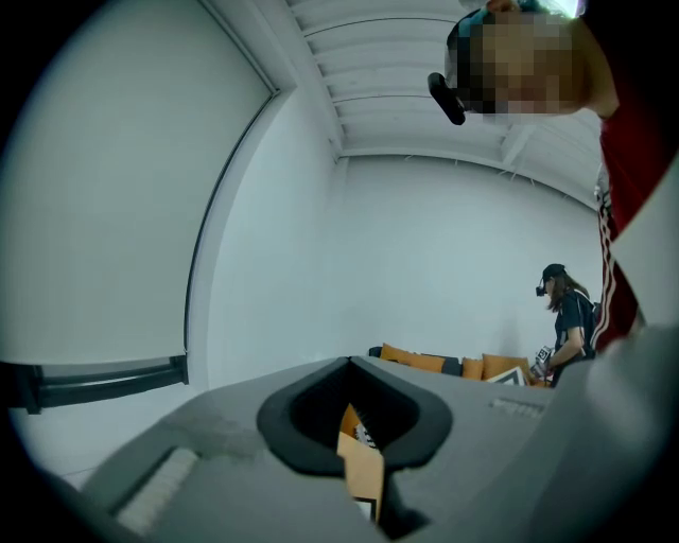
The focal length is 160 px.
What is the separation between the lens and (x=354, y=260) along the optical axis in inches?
59.10

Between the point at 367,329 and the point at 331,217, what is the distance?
3.801 ft

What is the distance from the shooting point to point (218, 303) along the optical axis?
64.3 centimetres

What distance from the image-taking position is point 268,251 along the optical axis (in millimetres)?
938

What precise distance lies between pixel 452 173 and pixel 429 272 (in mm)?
1153

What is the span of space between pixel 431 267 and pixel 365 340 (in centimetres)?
88.4

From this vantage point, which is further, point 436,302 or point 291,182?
point 436,302

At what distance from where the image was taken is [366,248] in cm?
148.9

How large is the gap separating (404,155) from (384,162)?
256 mm

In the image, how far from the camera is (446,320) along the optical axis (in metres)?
1.224

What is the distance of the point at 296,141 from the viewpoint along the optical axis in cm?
97.1

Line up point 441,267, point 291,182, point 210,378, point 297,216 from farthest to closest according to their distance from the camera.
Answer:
point 441,267 > point 297,216 > point 291,182 > point 210,378

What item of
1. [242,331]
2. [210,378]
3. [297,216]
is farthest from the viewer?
[297,216]

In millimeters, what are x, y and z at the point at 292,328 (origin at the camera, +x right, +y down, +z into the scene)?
(-414, 461, 1269)

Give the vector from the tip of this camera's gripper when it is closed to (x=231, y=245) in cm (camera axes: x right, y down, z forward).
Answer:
(-54.5, -19.0, 57.8)

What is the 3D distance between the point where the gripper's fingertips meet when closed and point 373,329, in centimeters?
136.6

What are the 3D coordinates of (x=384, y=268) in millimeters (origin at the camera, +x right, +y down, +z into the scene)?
(388, -40, 1421)

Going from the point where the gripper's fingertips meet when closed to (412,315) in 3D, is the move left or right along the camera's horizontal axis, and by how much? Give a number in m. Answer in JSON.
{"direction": "right", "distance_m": 0.605}

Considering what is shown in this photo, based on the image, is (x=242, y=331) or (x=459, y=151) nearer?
(x=242, y=331)

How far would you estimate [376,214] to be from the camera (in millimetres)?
1513

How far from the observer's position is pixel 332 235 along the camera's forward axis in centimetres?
159.3

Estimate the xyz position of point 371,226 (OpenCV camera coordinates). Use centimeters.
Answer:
(29.2, -45.7, 150.7)

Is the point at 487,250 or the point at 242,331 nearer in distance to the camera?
the point at 242,331

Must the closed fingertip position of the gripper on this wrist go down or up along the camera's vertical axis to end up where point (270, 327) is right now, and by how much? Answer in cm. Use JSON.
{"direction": "down", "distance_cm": 31.6}

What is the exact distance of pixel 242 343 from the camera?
78.6 centimetres

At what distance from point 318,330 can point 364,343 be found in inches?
17.76

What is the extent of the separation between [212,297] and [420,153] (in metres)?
2.108
